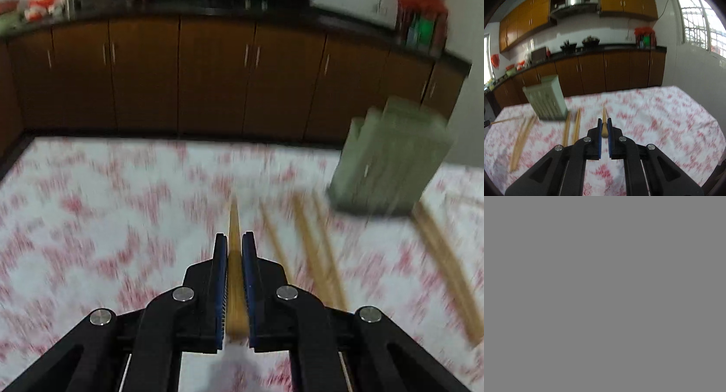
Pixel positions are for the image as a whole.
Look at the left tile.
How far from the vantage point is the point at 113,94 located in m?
1.30

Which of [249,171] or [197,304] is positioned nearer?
[197,304]

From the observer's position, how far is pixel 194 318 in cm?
7.4

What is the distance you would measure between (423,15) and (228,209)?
211.2 cm

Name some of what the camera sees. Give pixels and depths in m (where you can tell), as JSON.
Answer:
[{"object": "wooden chopstick", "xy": [234, 222]}, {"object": "pale green perforated utensil holder", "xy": [392, 165], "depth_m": 0.276}]

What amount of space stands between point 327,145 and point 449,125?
1.05 m

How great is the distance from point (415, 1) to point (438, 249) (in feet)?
6.59

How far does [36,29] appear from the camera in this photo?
0.95 meters

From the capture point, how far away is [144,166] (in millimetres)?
355

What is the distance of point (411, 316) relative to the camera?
0.740 ft

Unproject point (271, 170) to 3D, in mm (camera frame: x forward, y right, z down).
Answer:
(385, 42, -37)

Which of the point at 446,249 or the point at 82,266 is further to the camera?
the point at 446,249

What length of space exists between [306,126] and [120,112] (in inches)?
43.35

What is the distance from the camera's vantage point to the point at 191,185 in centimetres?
34.1

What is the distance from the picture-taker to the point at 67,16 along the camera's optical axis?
1.04 metres

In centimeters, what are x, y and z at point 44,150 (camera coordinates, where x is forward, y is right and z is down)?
(35.1, -32.5, -6.9)

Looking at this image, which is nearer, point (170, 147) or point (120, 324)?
point (120, 324)

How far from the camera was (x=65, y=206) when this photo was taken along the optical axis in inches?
11.05
